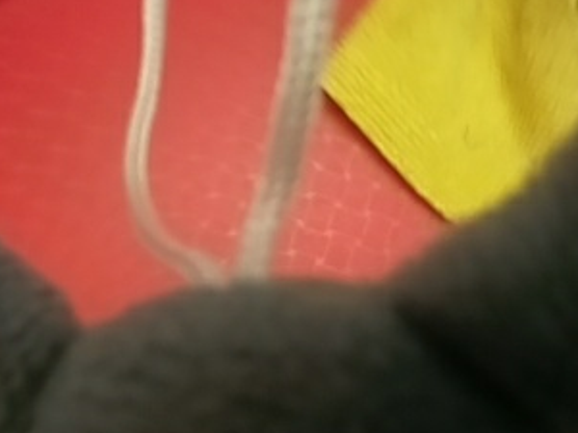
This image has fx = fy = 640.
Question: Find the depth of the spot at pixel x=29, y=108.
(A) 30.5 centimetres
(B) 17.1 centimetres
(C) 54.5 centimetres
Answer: (B) 17.1 centimetres

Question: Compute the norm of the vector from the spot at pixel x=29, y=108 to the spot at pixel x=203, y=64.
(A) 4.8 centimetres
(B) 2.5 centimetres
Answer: (A) 4.8 centimetres

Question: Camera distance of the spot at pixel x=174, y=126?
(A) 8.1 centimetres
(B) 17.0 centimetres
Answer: (B) 17.0 centimetres

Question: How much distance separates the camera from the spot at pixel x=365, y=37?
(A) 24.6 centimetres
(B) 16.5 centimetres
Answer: (B) 16.5 centimetres

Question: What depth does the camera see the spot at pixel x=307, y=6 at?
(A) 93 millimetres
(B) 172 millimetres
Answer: (B) 172 millimetres

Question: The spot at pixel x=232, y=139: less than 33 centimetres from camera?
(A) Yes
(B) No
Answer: (A) Yes

